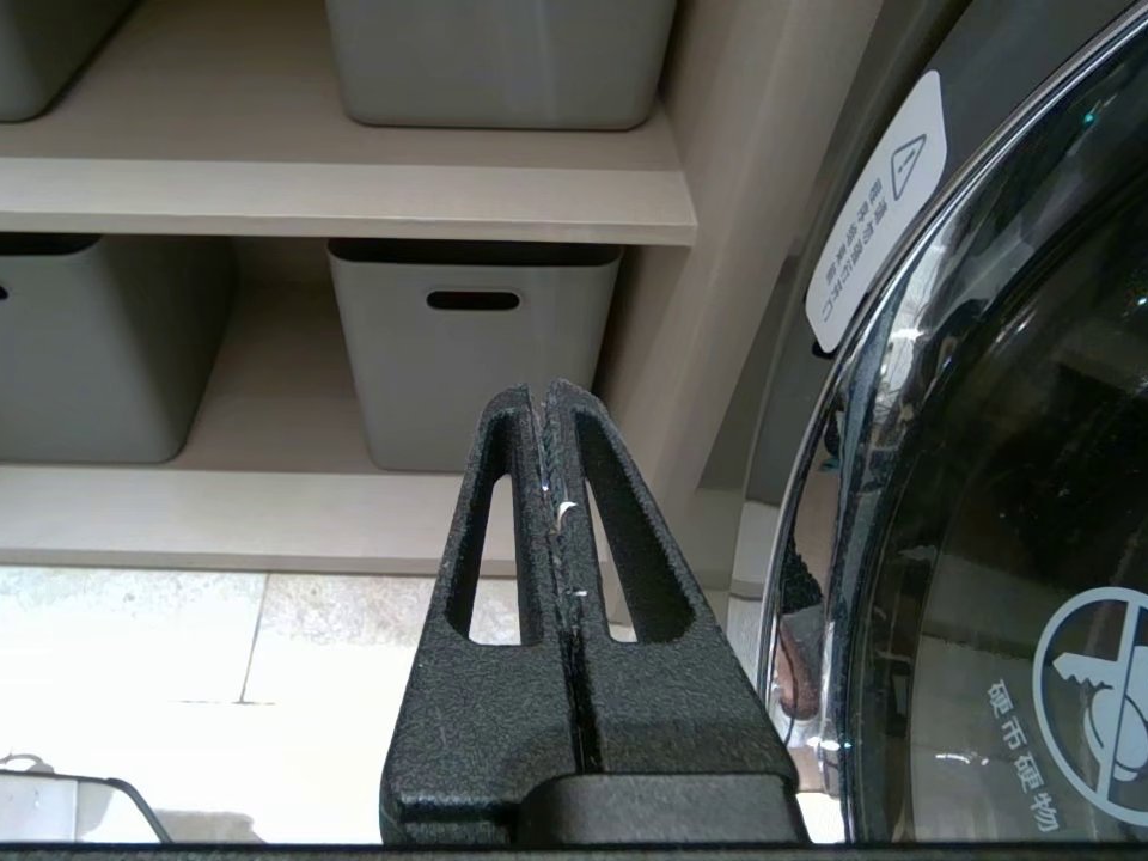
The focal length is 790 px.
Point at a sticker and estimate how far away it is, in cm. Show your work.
Location: (901, 175)
Endpoints: (813, 330), (942, 106)
Span in the image = sqrt((942 - 813)^2 + (330 - 106)^2) = 258 px
Real span: about 9.1 cm
Depth = focal length * real span / span in the image = 790 * 9.1 / 258 = 27.9 cm
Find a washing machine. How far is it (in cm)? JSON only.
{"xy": [1002, 626], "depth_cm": 22.3}
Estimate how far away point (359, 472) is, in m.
0.87
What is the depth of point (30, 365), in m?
0.74
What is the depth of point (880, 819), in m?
0.29
